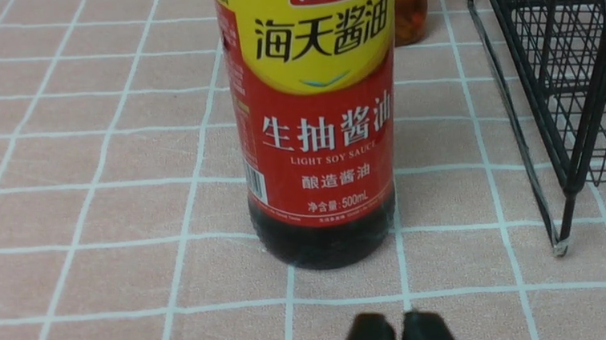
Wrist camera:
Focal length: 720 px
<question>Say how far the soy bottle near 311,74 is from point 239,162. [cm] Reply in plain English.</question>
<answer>The distance from the soy bottle near 311,74 to point 239,162 is 14.7 cm.</answer>
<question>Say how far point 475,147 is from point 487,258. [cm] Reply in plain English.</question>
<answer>The distance from point 475,147 to point 487,258 is 7.7 cm.</answer>
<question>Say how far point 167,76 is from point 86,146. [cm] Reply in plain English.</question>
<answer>The distance from point 167,76 to point 86,146 is 7.0 cm.</answer>
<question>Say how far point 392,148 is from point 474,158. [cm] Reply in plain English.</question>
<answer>The distance from point 392,148 to point 474,158 is 9.1 cm.</answer>
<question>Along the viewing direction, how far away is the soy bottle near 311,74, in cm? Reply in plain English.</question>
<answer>The soy bottle near 311,74 sits 23.2 cm from the camera.</answer>
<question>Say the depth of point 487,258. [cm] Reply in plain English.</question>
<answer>Point 487,258 is at a depth of 30.8 cm.</answer>
